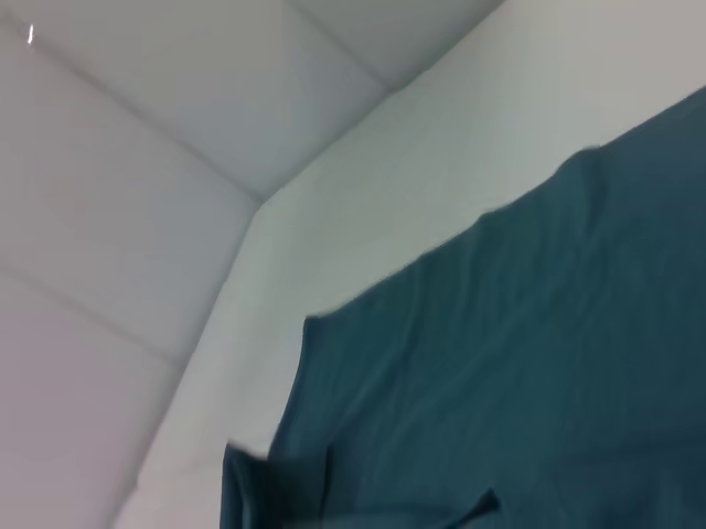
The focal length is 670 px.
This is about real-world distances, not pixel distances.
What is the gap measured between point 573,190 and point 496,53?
35.2 centimetres

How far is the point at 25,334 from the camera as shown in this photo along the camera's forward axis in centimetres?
94.8

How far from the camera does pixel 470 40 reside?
91.6 cm

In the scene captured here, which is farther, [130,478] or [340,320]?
[130,478]

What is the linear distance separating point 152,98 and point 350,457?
84.8 centimetres

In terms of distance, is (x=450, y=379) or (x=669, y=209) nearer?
(x=669, y=209)

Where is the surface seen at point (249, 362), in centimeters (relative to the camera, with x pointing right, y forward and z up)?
(-14.3, 86.9, -12.4)

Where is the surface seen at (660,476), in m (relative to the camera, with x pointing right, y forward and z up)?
(0.145, 0.327, -0.102)

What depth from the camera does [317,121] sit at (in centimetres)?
112.8

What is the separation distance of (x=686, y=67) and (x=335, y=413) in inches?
15.80

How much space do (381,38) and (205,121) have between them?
0.379m

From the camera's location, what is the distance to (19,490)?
870 mm

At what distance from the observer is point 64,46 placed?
44.57 inches

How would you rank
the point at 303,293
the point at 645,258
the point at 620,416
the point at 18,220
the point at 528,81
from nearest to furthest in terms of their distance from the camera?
the point at 620,416, the point at 645,258, the point at 528,81, the point at 303,293, the point at 18,220

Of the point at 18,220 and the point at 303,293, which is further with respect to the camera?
the point at 18,220

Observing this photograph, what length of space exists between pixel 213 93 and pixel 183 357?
1.461 feet

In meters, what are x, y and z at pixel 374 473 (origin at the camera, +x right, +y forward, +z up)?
(0.011, 0.512, -0.158)

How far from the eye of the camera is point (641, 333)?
38.7 cm

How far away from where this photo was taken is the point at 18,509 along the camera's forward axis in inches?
33.90

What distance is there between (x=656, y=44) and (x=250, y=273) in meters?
0.722

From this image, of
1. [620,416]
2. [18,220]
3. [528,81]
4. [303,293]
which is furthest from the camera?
[18,220]

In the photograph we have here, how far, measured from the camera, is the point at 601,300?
42.8cm

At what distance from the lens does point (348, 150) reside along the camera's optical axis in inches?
42.28
